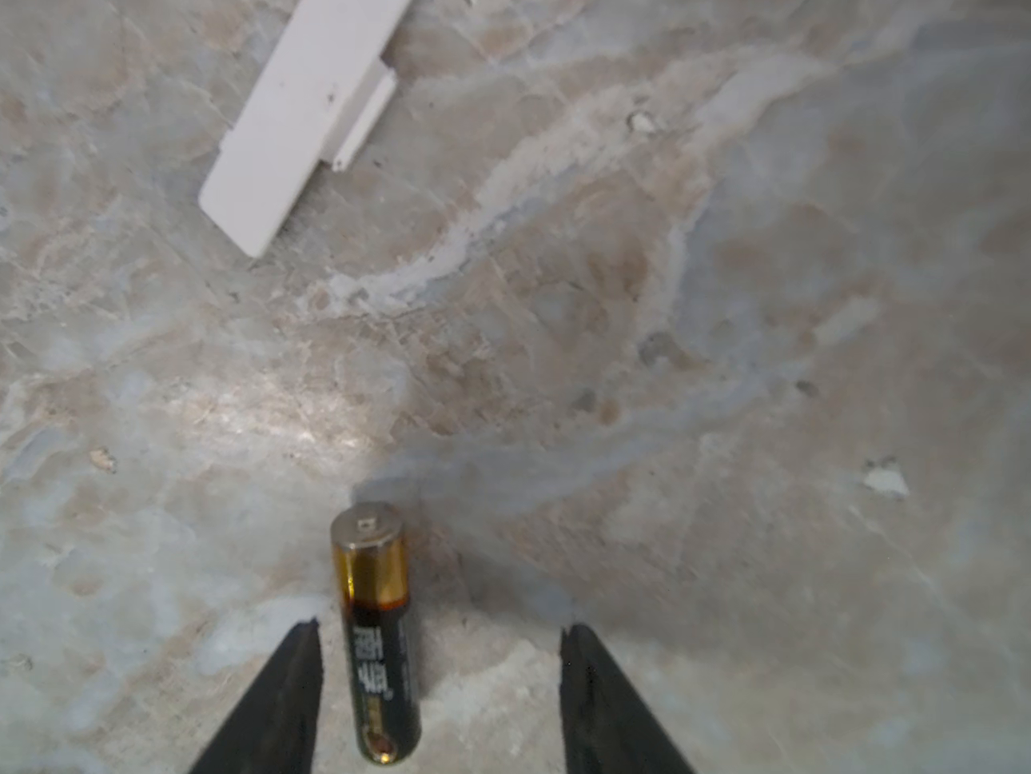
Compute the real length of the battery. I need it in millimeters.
51 mm
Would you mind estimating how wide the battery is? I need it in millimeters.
12 mm
